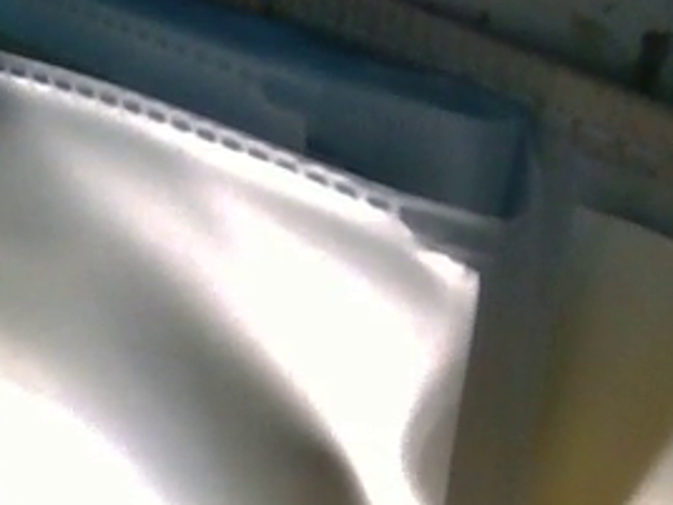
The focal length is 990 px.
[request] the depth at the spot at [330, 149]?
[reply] Roughly 6.6cm
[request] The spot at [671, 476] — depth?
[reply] Roughly 6.5cm
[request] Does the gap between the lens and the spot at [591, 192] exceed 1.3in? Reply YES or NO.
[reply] YES
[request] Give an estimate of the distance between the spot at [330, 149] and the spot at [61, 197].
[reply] Roughly 2.6cm
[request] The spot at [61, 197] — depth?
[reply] Roughly 7.9cm
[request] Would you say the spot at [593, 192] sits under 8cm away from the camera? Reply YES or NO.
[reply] YES
